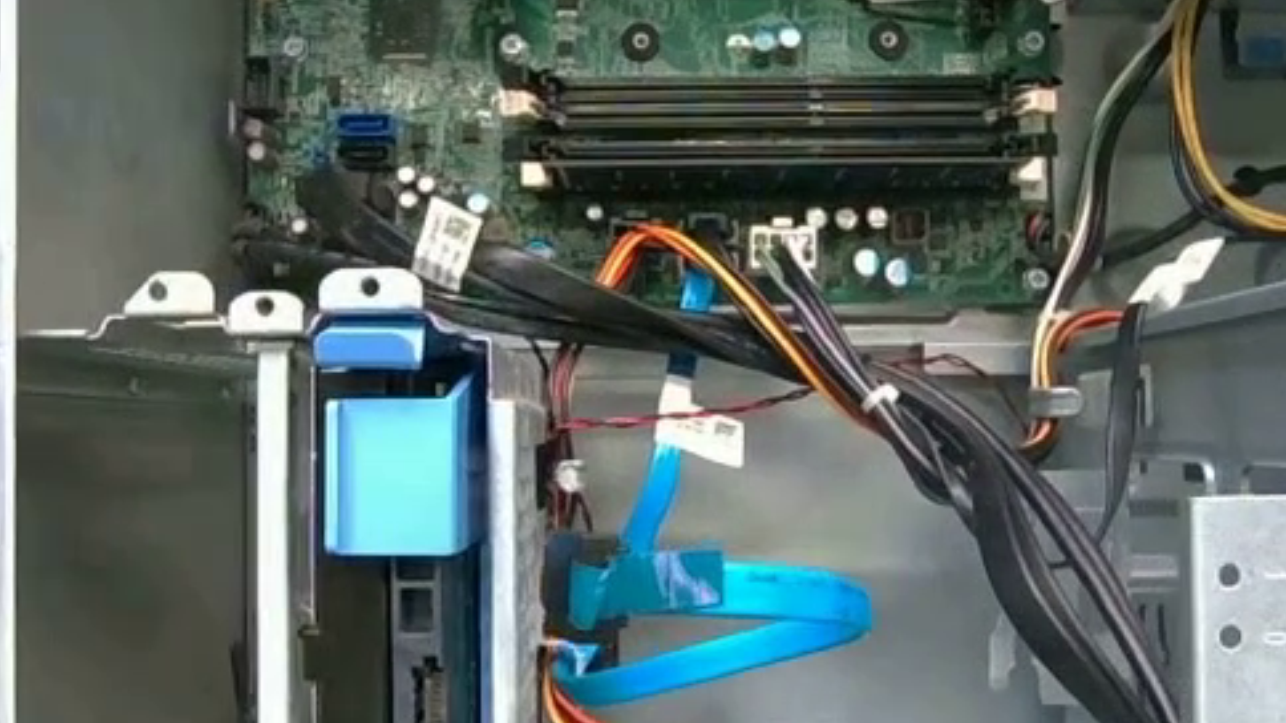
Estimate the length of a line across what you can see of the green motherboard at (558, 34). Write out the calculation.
Physical span: about 24.5 cm
Endpoints: (251, 34), (1050, 34)
Span in the image = 1050 - 251 = 799 px
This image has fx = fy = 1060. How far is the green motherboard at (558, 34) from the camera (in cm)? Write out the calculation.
Depth = focal length * physical span / span in the image = 1060 * 24.5 / 799 = 32.5 cm
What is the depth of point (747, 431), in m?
0.34
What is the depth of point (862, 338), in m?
0.33
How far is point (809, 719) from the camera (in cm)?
33.6
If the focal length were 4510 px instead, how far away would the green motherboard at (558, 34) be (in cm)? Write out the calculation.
Depth = focal length * physical span / span in the image = 4510 * 24.5 / 799 = 138.3 cm
